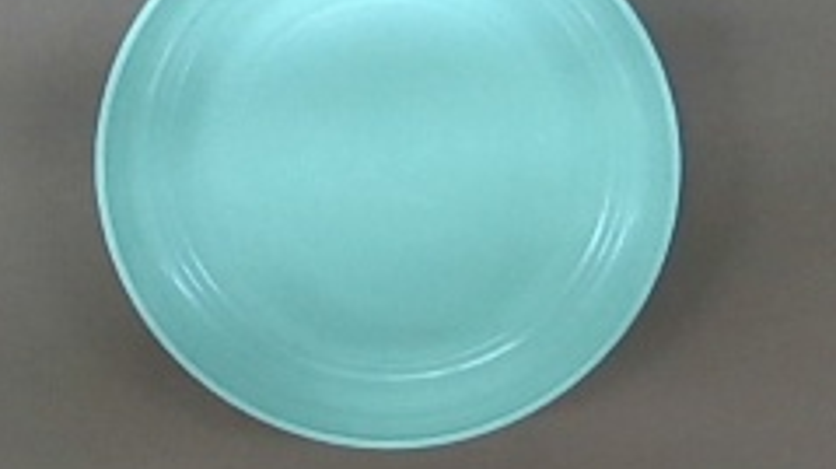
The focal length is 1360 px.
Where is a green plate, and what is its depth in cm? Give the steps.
Location: (393, 180)
Endpoints: (99, 164), (676, 164)
Size in the image = 676 − 99 = 577 px
Real size ≈ 19.5 cm
Depth = focal length × real size / size in the image = 1360 × 19.5 / 577 = 46.0 cm
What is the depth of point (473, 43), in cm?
46.8
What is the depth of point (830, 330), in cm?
50.3
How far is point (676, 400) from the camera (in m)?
0.508
